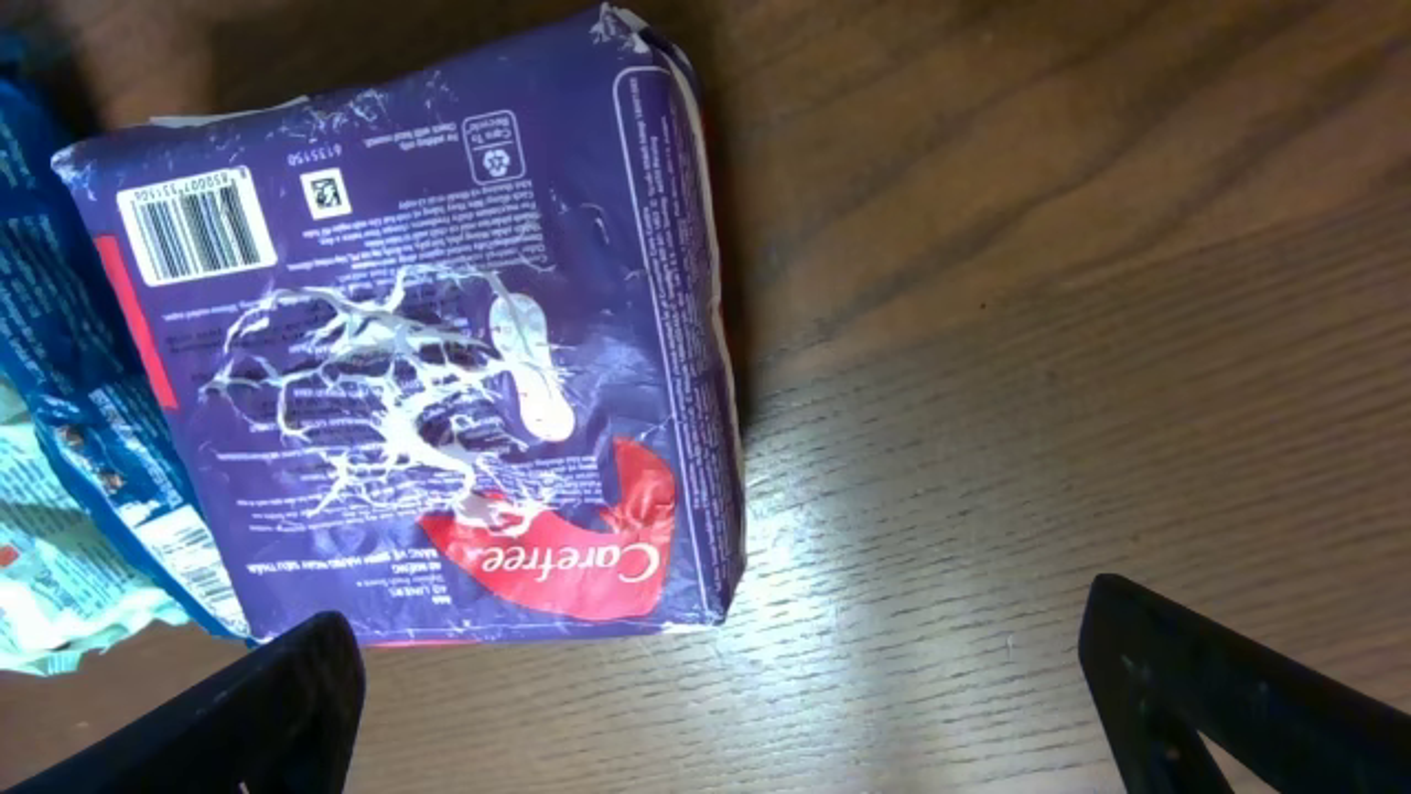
Width-wise, the purple pack comes in at 12.2 centimeters.
The distance between the lens and the purple pack is 13.2 centimeters.
